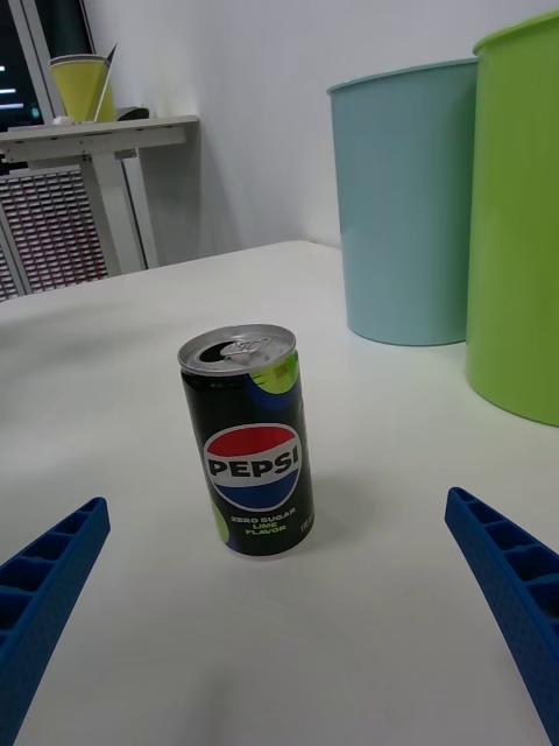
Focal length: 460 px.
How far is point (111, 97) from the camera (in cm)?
162.7
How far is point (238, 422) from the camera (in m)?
0.187
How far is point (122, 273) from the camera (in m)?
1.564
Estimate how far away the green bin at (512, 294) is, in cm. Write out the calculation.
Real size ≈ 21.6 cm
Edge pixels: (512, 27), (512, 412)
Size in pixels = 412 − 27 = 385 px
Distance = focal length × real size / size in pixels = 460 × 21.6 / 385 = 25.8 cm
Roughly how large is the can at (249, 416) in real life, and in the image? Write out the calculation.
Real size ≈ 10.9 cm
Edge pixels: (232, 327), (275, 552)
Size in pixels = √((275 − 232)² + (552 − 327)²) = 229 px
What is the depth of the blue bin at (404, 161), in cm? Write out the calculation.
Real size ≈ 21.4 cm
Edge pixels: (402, 70), (402, 343)
Size in pixels = 343 − 70 = 273 px
Distance = focal length × real size / size in pixels = 460 × 21.4 / 273 = 36.1 cm
